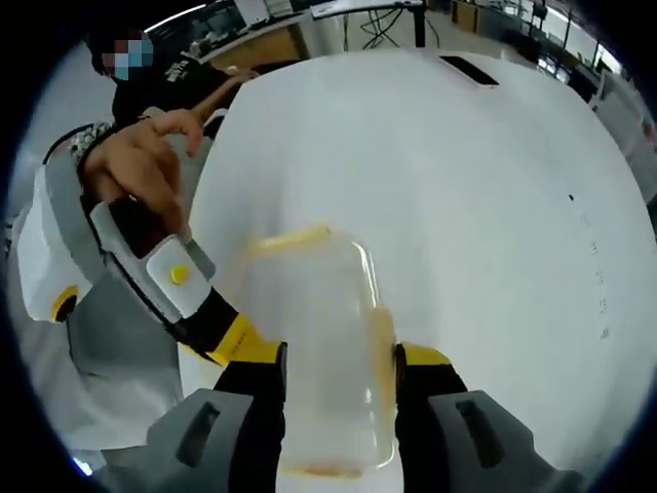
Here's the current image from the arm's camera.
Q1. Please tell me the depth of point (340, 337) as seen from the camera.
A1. Somewhere near 188 mm.

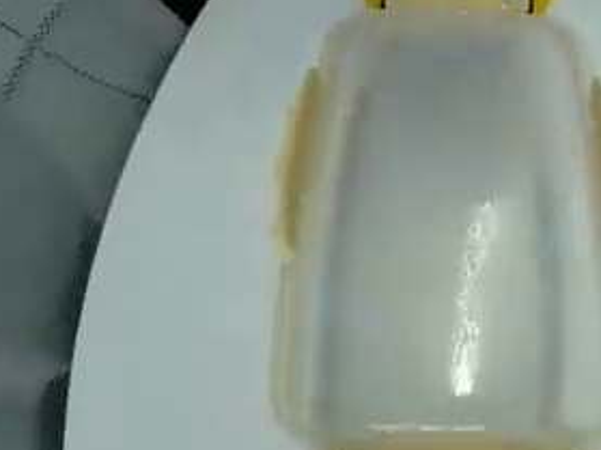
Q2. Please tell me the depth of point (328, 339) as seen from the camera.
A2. Somewhere near 207 mm.

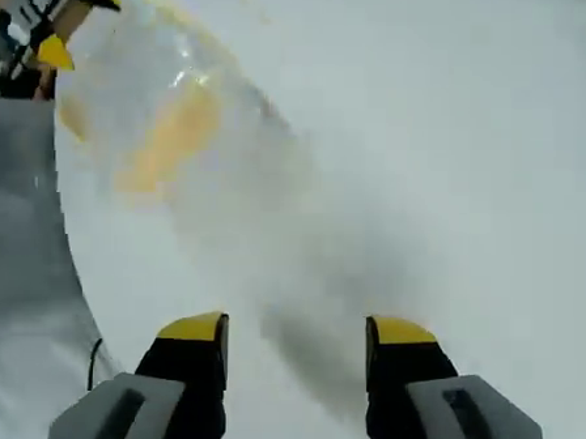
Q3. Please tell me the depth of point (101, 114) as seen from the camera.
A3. Somewhere near 260 mm.

